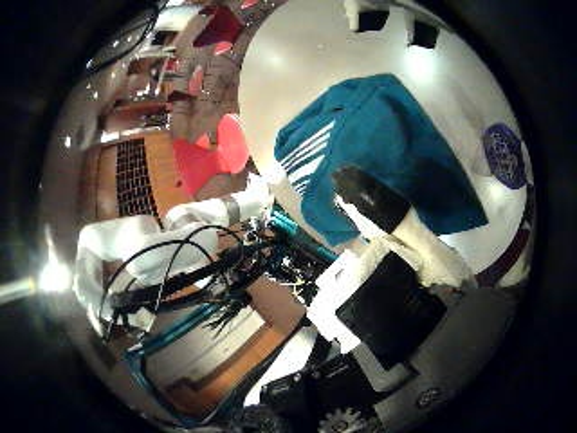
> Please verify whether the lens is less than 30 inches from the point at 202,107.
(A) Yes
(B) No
B
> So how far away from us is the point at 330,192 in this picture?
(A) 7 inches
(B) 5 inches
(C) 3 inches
A
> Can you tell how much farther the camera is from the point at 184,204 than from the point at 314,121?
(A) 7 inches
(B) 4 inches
A
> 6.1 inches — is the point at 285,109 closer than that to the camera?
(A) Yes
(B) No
B
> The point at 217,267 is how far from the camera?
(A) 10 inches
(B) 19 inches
A
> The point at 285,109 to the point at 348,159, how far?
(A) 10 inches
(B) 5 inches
A
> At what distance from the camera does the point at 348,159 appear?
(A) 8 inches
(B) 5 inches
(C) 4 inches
B
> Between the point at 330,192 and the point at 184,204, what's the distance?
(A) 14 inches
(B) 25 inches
A
